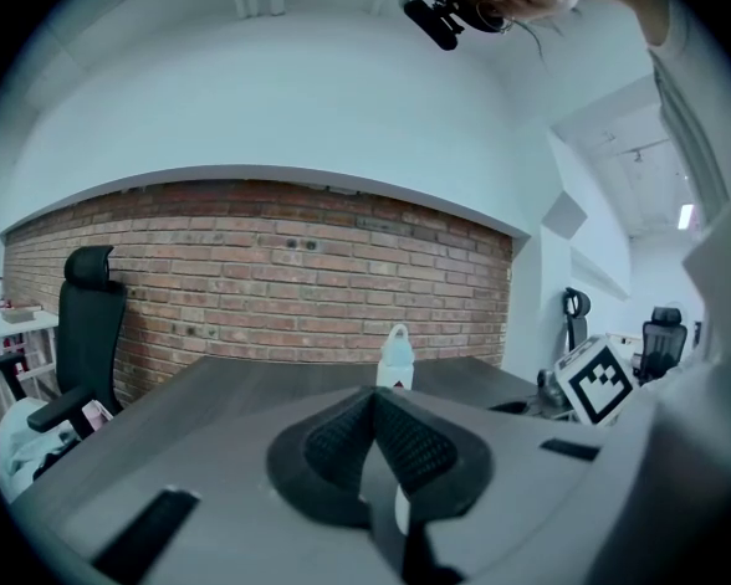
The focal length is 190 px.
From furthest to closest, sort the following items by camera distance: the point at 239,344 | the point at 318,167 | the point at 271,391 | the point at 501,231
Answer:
1. the point at 501,231
2. the point at 239,344
3. the point at 318,167
4. the point at 271,391

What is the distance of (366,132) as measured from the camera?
57.2 centimetres

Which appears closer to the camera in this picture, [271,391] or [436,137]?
[271,391]

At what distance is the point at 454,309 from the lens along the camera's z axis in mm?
818

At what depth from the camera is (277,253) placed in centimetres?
65.5

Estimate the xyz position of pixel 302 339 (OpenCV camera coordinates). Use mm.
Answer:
(-236, 176, 675)

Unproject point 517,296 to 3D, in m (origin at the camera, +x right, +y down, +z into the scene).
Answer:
(0.849, 0.019, 0.864)

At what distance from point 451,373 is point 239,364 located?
0.78 meters

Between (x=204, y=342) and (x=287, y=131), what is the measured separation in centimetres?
82.9

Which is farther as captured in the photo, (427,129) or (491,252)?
(491,252)

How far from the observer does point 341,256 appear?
0.71 m

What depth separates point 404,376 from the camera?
39.6 cm

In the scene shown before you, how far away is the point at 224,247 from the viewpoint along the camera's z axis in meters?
0.61

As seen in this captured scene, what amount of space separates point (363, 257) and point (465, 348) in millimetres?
663

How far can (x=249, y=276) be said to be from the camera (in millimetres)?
633

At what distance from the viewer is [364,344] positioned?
2.384 ft

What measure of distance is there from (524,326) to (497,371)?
376 millimetres

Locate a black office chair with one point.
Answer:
(86, 339)
